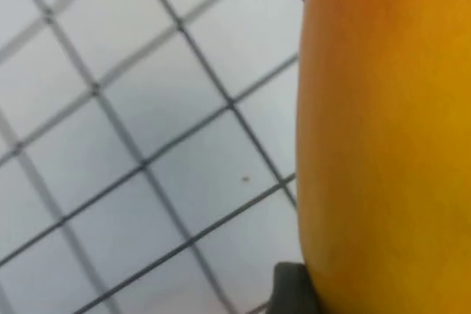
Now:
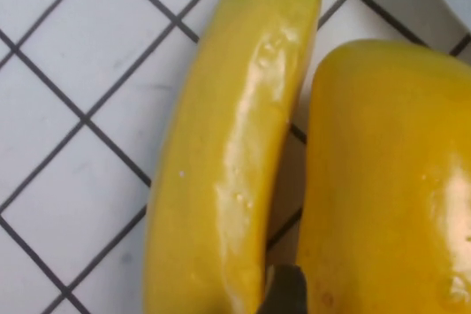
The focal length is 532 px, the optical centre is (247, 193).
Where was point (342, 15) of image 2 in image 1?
out of view
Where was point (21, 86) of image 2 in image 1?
out of view
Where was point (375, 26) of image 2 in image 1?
out of view
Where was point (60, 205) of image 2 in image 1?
out of view
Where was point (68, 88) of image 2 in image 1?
out of view
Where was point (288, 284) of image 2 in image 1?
on the gripper
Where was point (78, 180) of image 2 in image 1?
out of view
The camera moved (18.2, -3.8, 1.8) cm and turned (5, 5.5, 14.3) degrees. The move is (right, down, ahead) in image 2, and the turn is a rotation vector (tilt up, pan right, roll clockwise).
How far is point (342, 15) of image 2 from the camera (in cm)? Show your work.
Match in image 1: out of view, so can't triangulate
Depth by eye ≈ 18.1 cm
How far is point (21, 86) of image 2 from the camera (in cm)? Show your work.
Match in image 1: out of view, so can't triangulate
Depth by eye ≈ 20.1 cm
